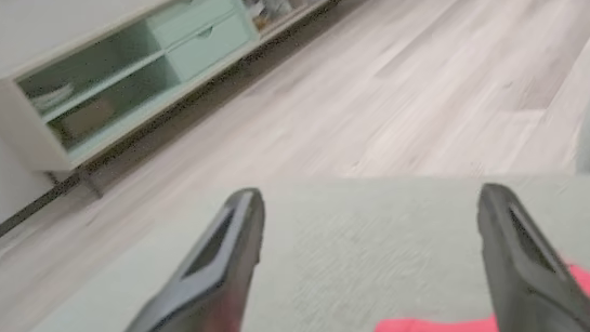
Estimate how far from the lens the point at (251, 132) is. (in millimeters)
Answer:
1912 millimeters
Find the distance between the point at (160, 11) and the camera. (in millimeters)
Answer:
2105 millimeters
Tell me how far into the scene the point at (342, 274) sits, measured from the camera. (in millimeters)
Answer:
341 millimeters
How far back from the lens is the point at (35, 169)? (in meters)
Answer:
2.086 meters
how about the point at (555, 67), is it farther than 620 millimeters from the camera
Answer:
Yes
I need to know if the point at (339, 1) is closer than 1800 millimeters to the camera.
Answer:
No
